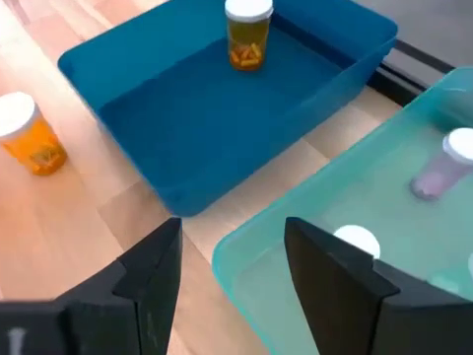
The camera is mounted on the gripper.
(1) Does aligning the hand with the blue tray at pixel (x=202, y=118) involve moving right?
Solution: no
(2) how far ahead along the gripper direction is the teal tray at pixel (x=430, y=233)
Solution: 4.7 inches
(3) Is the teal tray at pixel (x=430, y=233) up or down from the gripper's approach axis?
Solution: down
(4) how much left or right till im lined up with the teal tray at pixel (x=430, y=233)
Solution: right: 6.4 inches
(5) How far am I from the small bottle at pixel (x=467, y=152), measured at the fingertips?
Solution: 7.7 inches
